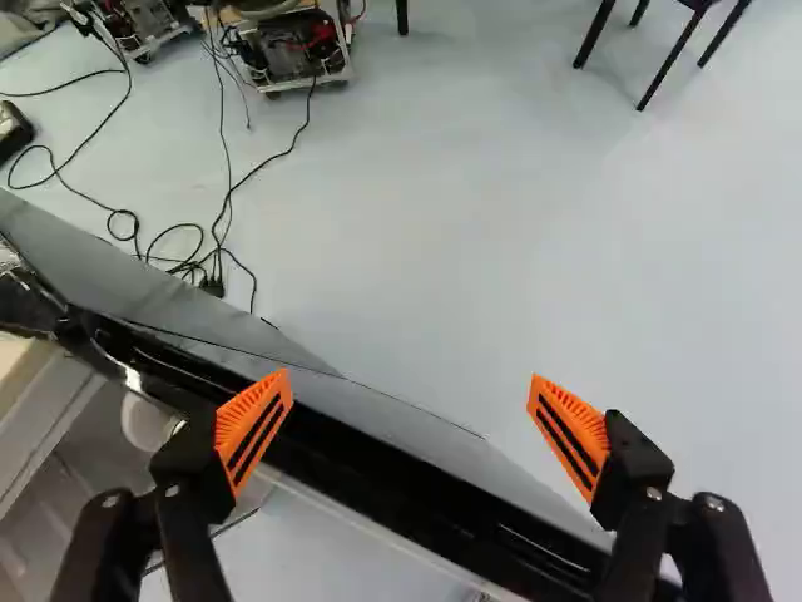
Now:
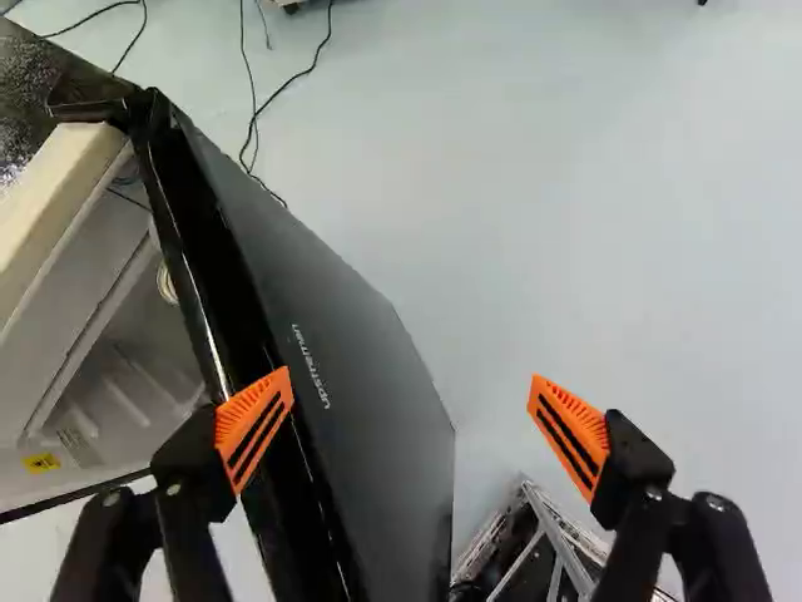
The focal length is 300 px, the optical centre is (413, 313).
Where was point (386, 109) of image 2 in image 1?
[358, 193]
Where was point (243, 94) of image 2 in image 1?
[219, 171]
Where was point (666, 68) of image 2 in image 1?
[608, 168]
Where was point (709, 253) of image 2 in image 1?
[655, 339]
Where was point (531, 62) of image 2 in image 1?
[490, 158]
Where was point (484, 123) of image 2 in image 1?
[447, 211]
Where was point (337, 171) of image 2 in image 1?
[308, 248]
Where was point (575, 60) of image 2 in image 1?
[528, 159]
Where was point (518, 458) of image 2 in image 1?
hidden
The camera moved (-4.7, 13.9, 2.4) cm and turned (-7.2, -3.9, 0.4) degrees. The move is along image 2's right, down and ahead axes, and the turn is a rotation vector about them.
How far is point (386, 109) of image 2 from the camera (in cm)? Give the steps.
Match in image 1: (358, 193)
Lens distortion: small
Without the rotation = (358, 193) rotated by (7.2, 3.9, -0.4) degrees = (375, 149)
Parallax in y = 149 - 109 = 40 px
Pixels from centre = 149 - 313 = -164 px
Depth = (focal length * move down - pixels from centre * move ahead) / parallax = (300 * 13.9 - (-164) * 2.4) / 40 = (4170 - (-393.6)) / 40 = 4563.6 / 40 = 114.1 cm
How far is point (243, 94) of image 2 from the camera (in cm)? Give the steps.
Match in image 1: (219, 171)
Lens distortion: small
Without the rotation = (219, 171) rotated by (7.2, 3.9, -0.4) degrees = (234, 130)
Parallax in y = 130 - 94 = 36 px
Pixels from centre = 130 - 313 = -183 px
Depth = (focal length * move down - pixels from centre * move ahead) / parallax = (300 * 13.9 - (-183) * 2.4) / 36 = (4170 - (-439.2)) / 36 = 4609.2 / 36 = 128.0 cm
